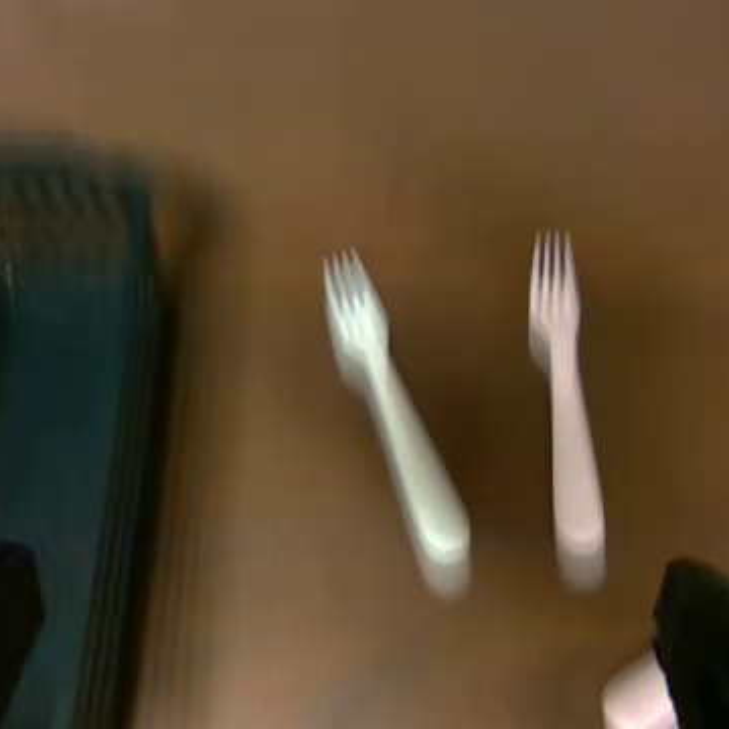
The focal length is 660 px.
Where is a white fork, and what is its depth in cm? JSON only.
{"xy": [553, 296], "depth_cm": 35.6}
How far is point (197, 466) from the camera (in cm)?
32.7
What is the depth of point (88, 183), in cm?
30.7
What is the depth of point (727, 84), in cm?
41.5
